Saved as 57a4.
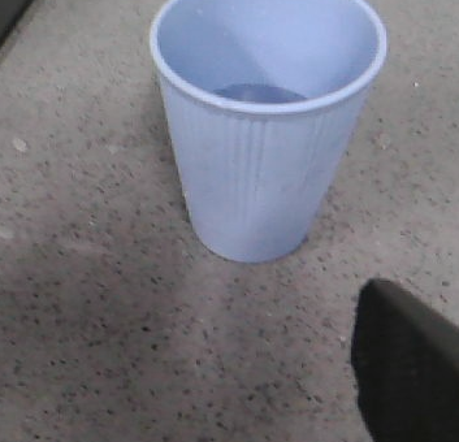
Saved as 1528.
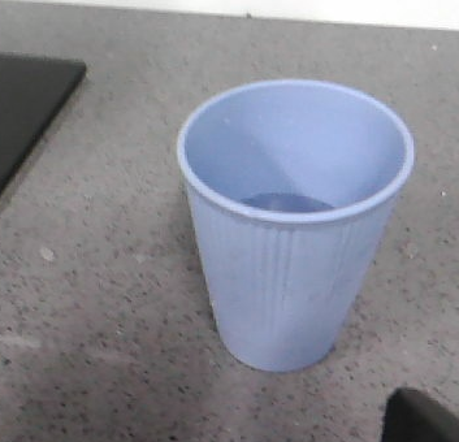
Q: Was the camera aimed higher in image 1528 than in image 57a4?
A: yes
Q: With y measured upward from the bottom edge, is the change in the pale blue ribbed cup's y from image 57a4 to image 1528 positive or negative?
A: negative
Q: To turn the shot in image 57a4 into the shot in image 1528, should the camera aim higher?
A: yes
